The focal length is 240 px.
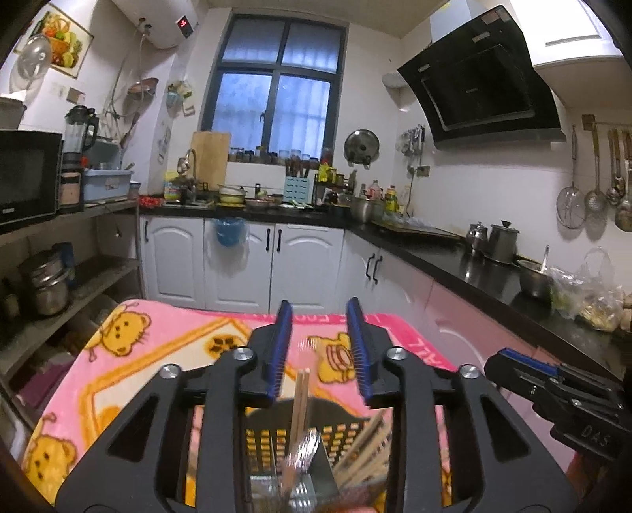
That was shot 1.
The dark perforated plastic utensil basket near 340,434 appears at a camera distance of 0.20 m.
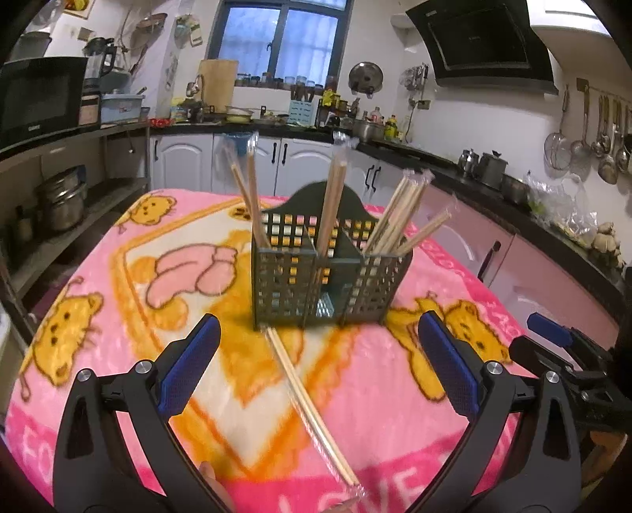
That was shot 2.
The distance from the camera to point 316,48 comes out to 1.56 m.
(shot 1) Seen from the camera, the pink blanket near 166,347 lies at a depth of 0.40 m.
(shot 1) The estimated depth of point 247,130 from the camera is 1.79 m.
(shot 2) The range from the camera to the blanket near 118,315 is 0.22 m.
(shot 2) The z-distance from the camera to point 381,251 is 0.29 m.
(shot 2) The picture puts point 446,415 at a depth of 0.19 m.
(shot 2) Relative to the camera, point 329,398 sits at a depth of 0.21 m.
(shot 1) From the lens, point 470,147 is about 1.08 m away.
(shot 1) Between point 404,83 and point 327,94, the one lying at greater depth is point 327,94.
